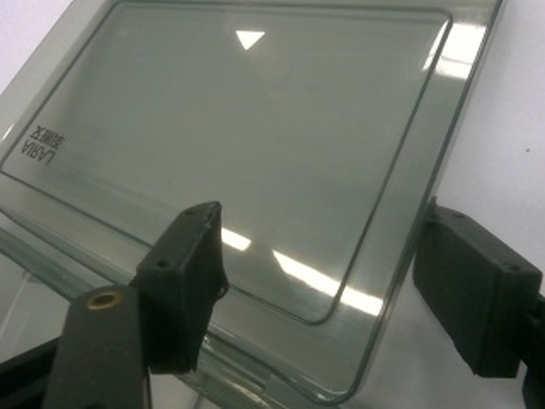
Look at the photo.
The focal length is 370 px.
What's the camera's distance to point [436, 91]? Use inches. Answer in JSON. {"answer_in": 4}
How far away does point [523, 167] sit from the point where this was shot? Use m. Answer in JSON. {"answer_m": 0.10}
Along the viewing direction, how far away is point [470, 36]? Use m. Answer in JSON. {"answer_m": 0.11}
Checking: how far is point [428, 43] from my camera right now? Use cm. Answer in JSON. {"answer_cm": 11}
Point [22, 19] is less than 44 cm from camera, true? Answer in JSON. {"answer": true}
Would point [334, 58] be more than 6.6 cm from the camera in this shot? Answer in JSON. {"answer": true}
